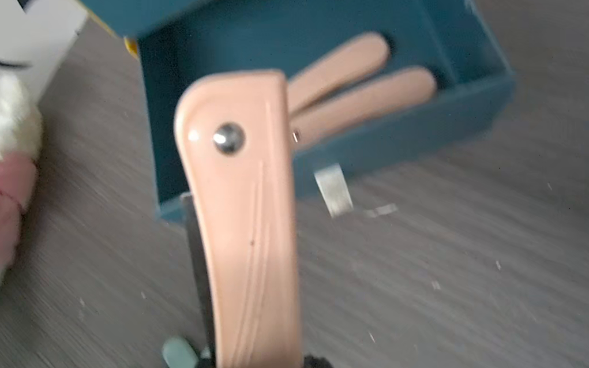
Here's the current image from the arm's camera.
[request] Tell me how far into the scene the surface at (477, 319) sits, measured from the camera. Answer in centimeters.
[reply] 27.4
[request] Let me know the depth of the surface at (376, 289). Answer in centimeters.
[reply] 29.7
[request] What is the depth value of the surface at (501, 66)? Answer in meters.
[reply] 0.179
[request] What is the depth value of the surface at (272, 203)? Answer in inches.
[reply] 3.0
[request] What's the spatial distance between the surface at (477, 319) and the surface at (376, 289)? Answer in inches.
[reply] 2.7
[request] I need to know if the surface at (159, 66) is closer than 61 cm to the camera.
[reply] yes
